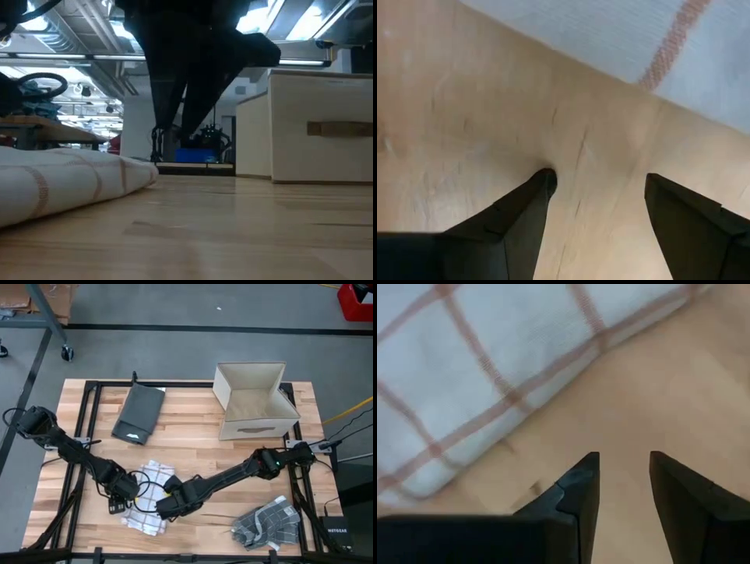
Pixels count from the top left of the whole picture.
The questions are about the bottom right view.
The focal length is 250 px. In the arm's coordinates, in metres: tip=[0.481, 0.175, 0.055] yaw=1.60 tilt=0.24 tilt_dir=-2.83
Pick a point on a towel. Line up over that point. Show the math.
Towel: at (446, 376)
Spot straight below the gripper: (623, 440)
Gap right in the image ≈ -0.092 m
Gap up in the image ≈ 0.039 m
Image right, in the arm's axes = (cos(yaw), sin(yaw)) = (cos(1.60), sin(1.60)) = (-0.029, 1.000)
Image up, in the arm's axes = (-sin(yaw), cos(yaw)) = (-1.000, -0.029)
Move = gap right * image right + gap up * image up = -0.092 * (-0.029, 1.000) + 0.039 * (-1.000, -0.029) = (-0.036, -0.093) m
New position = tip + move = (0.481, 0.175) + (-0.036, -0.093) = (0.445, 0.082) m
Distance to move = sqrt((-0.036)^2 + (-0.093)^2) = 0.100 m
Lined up already (within 0.02 m)? 0.100 >= 0.02, so no
